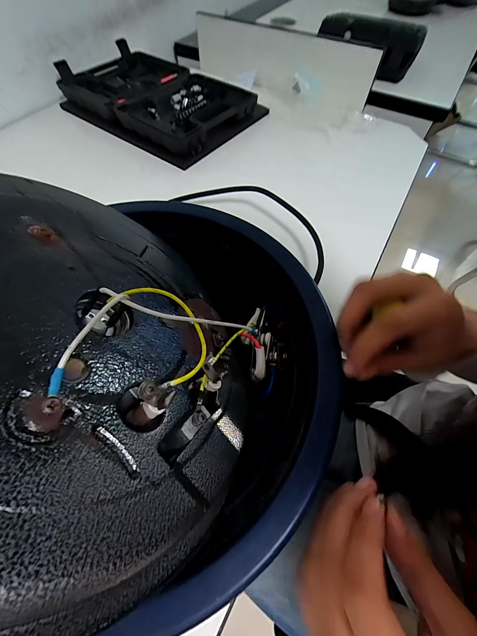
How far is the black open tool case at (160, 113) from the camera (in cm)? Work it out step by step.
Endpoints: (54, 62), (235, 136)
Actual size ~ 39.0 cm
Size in pixels = sqrt((235 - 54)**2 + (136 - 62)**2) = 196 px
Focal length ~ 270 px
Depth = focal length * actual size / size in pixels = 270 * 39.0 / 196 = 53.7 cm
